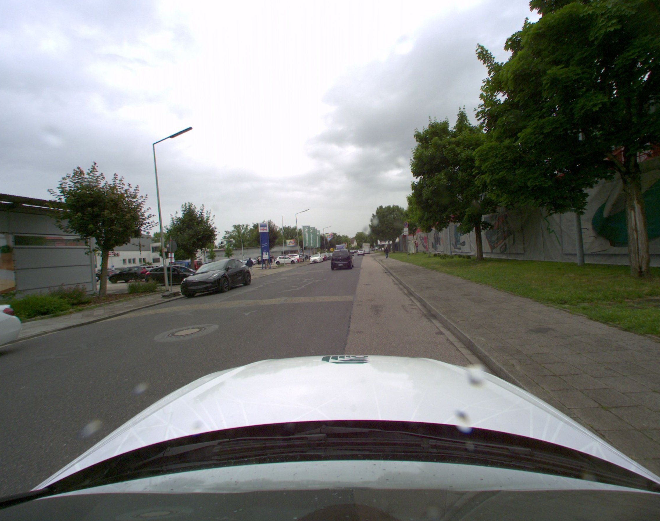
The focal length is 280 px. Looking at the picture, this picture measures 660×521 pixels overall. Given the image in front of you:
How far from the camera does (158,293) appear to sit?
1627cm

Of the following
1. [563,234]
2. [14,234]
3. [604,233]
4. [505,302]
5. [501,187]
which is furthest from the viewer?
[14,234]

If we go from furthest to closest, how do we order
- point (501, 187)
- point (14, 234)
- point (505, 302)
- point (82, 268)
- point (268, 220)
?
1. point (268, 220)
2. point (82, 268)
3. point (14, 234)
4. point (501, 187)
5. point (505, 302)

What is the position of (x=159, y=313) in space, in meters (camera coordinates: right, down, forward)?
(-5.38, 1.63, 9.34)

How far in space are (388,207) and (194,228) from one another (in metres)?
43.4

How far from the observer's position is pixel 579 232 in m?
10.4

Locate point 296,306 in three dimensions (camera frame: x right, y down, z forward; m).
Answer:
(-0.90, 1.25, 7.96)

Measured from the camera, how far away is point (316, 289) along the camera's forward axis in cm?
1142

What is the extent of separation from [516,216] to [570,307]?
1306cm

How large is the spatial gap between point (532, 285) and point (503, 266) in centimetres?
556

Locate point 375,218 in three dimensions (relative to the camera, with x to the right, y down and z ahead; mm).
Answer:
(10167, -8941, 60888)

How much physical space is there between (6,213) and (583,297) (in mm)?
21965

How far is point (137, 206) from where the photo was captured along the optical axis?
1493 centimetres

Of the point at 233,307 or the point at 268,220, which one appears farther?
the point at 268,220

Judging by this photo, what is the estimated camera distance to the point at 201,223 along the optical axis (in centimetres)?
2498

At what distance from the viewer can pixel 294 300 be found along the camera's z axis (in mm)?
9098

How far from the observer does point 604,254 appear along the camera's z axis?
1034 cm

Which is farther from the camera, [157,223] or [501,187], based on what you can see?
[157,223]

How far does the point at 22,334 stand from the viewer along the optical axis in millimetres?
6336

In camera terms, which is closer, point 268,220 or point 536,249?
point 536,249

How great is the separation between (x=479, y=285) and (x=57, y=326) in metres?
13.1

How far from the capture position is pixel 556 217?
12.7 meters

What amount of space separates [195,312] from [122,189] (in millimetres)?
11716
